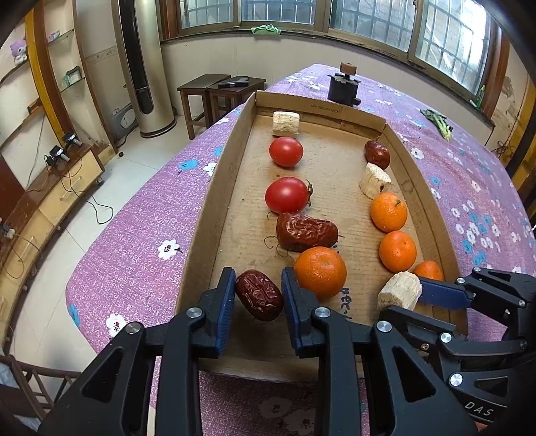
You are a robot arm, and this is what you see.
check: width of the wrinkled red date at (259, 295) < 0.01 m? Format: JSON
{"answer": false}
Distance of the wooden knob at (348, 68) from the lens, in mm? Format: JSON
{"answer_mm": 292}
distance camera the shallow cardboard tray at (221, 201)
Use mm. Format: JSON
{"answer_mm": 154}
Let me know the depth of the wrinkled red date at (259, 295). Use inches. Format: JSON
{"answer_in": 4.1}
